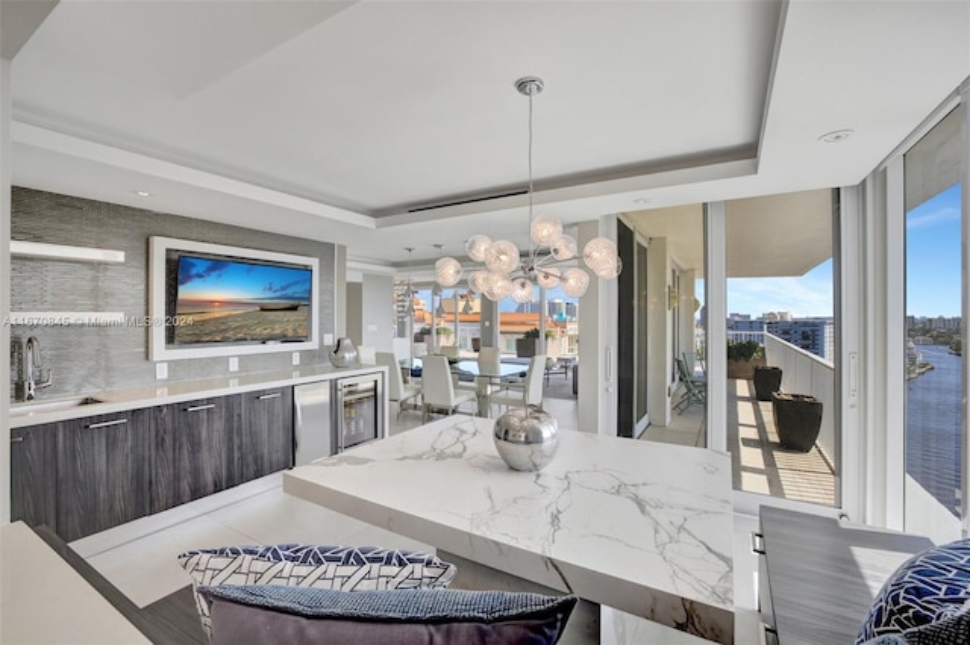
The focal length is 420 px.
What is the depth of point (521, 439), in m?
1.581
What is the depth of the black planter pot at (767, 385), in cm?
315.8
